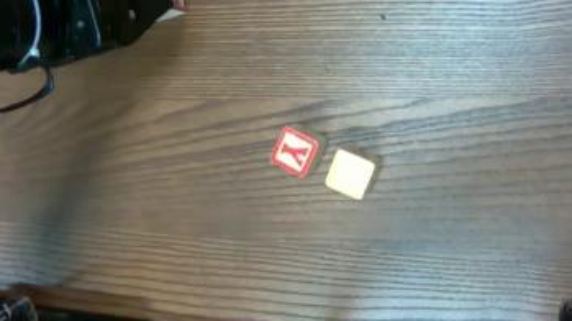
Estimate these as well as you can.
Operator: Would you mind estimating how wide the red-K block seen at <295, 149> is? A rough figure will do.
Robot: About 3 cm
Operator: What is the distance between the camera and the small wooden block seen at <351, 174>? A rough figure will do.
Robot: About 39 cm
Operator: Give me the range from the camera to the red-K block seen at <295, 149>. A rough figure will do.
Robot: About 40 cm
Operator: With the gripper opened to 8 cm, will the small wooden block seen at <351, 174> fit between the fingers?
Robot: Yes
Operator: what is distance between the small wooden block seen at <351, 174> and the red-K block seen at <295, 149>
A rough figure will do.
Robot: About 5 cm
